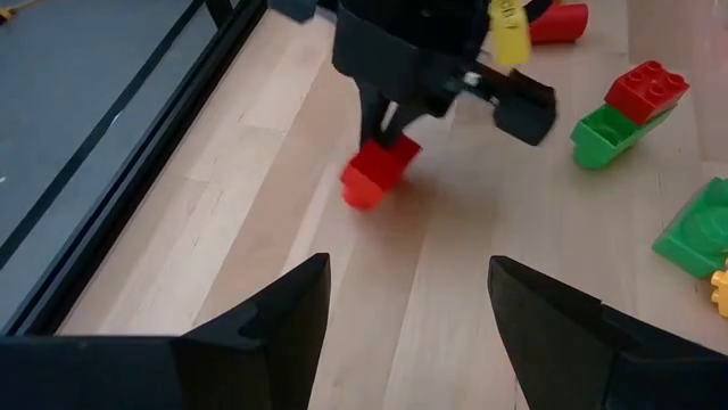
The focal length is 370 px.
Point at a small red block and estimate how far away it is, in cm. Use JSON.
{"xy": [374, 179], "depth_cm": 24.3}
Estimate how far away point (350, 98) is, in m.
0.347
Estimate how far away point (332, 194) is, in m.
0.297
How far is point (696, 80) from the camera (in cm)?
31.2
